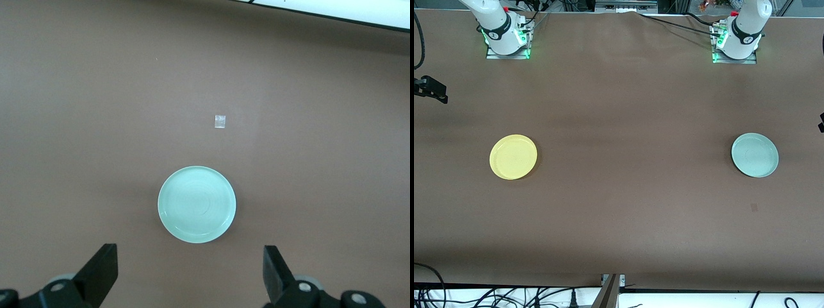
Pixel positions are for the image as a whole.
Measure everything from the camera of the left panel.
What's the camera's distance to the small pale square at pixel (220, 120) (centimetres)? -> 59.1 centimetres.
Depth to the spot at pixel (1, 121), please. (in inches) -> 23.4 inches.
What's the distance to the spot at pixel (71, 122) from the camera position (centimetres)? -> 59.4 centimetres.
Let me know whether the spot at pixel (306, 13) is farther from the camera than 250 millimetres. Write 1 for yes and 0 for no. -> 1
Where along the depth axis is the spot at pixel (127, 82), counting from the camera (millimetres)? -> 587 millimetres.
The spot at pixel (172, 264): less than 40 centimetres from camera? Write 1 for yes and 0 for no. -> 0
